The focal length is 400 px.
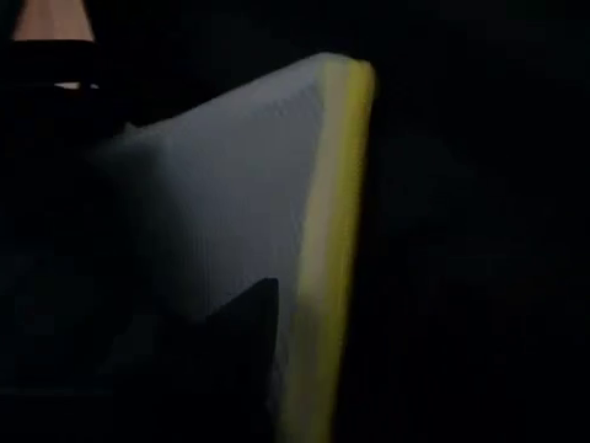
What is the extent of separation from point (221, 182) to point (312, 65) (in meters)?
0.058

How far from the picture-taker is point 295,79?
15.5cm

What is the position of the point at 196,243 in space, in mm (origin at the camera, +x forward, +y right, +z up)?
(164, -40, -9)

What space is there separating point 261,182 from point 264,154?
0.037ft

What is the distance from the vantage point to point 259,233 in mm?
150

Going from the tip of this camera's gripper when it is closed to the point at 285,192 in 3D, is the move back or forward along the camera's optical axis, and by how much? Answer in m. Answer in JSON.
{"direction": "forward", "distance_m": 0.038}

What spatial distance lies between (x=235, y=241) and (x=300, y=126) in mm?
50

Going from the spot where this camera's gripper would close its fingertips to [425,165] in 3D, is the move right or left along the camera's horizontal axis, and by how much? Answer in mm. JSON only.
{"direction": "right", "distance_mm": 31}

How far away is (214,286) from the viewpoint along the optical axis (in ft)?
0.507

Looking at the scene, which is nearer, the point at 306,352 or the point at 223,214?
the point at 306,352

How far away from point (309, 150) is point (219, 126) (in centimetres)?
4.8

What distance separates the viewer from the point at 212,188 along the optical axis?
0.547ft

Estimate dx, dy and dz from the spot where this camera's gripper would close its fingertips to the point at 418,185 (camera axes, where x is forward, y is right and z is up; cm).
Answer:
(2.8, 2.8, 3.3)

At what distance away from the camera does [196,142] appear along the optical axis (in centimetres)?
17.6

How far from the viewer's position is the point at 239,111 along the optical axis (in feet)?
0.547

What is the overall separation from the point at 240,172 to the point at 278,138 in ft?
0.069

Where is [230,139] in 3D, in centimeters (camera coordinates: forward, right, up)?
(16.6, -2.7, 3.4)

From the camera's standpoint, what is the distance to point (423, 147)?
0.453ft

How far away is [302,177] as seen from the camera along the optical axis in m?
0.144

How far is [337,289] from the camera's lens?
11.8 centimetres

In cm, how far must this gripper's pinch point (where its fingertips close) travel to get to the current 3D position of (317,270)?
1.5

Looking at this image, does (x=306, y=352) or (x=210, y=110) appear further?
(x=210, y=110)

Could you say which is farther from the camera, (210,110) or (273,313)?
(210,110)

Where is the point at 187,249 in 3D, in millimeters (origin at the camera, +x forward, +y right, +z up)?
(166, -44, -11)

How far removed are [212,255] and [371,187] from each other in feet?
0.222
